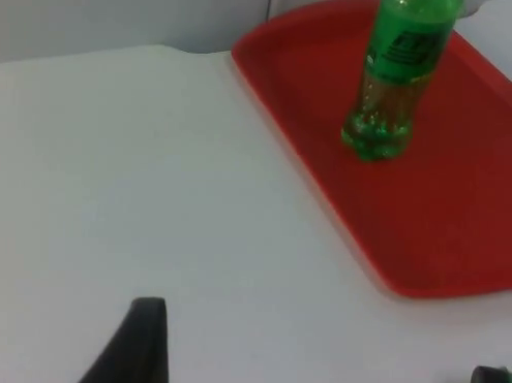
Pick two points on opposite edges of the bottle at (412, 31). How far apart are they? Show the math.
True size ≈ 5.4 cm
Edges: (376, 21), (445, 41)
Size in the image = √((445 − 376)² + (41 − 21)²) = 72 px
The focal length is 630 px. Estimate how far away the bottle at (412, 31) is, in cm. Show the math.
Distance from the camera = focal length × true size / size in the image = 630 × 5.4 / 72 = 47.2 cm
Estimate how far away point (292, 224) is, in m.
0.54
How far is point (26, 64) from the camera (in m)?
0.68
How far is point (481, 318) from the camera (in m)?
0.48
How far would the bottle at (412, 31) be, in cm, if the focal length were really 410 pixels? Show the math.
Distance from the camera = focal length × true size / size in the image = 410 × 5.4 / 72 = 30.8 cm
